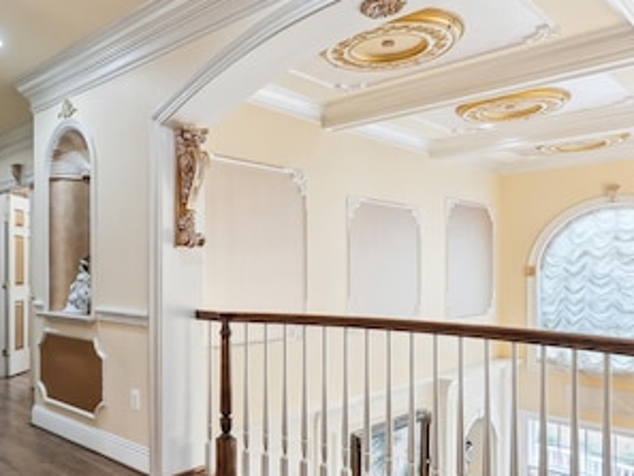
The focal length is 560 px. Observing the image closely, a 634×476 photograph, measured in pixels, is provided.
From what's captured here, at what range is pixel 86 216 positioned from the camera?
3894mm

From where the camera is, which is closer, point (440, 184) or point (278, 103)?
point (278, 103)

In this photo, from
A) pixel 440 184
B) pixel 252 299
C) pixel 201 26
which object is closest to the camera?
pixel 201 26

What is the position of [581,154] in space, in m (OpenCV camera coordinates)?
(2.87, -0.91, 7.17)

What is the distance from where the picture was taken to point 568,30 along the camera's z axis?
12.3 feet

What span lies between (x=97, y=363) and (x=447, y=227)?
463 centimetres

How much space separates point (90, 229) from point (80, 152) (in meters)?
0.66

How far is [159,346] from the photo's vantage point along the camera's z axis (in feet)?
9.97

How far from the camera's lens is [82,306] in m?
3.69

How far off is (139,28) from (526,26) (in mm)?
2210

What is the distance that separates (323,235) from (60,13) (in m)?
2.81

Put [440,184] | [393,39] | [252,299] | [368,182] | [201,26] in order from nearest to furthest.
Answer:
1. [201,26]
2. [393,39]
3. [252,299]
4. [368,182]
5. [440,184]

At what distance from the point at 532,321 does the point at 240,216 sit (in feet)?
16.1

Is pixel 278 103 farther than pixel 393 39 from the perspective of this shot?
Yes

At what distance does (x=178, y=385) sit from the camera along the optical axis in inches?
122

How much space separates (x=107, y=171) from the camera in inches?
134

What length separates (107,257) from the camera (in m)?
3.38

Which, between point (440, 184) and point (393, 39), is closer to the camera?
point (393, 39)

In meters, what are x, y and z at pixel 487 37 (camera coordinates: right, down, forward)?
(0.97, -1.20, 3.75)

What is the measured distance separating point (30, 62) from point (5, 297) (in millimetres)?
3166

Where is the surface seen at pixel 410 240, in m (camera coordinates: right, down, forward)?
(0.92, 0.04, 6.29)

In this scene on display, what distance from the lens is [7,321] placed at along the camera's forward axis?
18.6ft

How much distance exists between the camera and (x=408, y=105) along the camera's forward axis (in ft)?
15.2
